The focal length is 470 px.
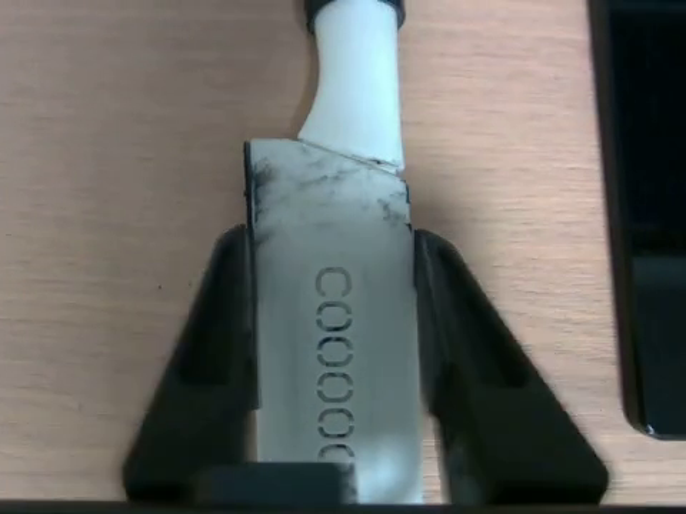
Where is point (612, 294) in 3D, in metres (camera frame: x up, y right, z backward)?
(-0.011, 0.080, -0.147)

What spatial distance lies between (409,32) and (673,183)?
96 mm

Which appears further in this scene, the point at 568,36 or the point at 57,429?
the point at 568,36

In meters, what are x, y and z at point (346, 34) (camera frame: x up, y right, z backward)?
(0.063, 0.001, -0.132)

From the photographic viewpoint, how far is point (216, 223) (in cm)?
13.2

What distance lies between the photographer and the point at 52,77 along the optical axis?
13.3cm

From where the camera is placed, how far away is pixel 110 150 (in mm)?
131

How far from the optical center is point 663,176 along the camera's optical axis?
155 millimetres

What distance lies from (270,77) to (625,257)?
0.12m

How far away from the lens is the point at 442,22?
6.09 inches

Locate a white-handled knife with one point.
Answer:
(329, 186)

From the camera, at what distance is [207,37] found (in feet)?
0.47

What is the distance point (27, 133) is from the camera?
12.9 cm

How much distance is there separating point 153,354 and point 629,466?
0.14m

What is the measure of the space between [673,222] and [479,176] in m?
0.06

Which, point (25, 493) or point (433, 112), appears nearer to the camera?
point (25, 493)

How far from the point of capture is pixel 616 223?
151mm
